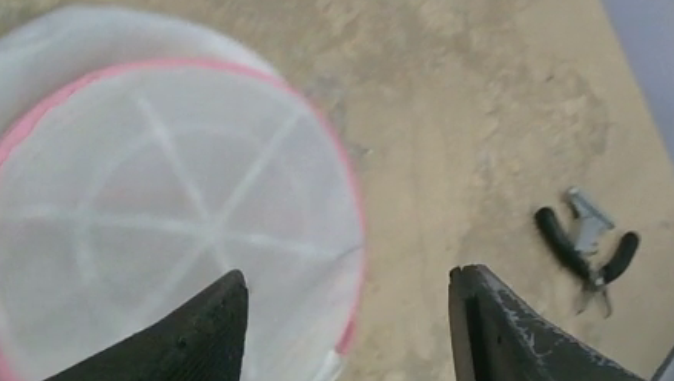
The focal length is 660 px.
- Checking: how far is the spot at (59, 80) from my camera right now (centimetres)?
- 25.9 centimeters
- Which object has the greater depth, the spot at (473, 326) or the spot at (39, 145)?
- The spot at (39, 145)
- How far is the spot at (142, 102) from where the picture was taken (centimetres)?
- 26.0 centimeters
- What's the distance to the spot at (13, 111) from the camera position (centimetres)?
- 24.5 centimeters
- Let me know the depth of the spot at (9, 16). Give it in centimetres.
- 27.7 centimeters
- Estimate the camera's range to the spot at (77, 303). Give it in centimetres.
- 22.7 centimeters
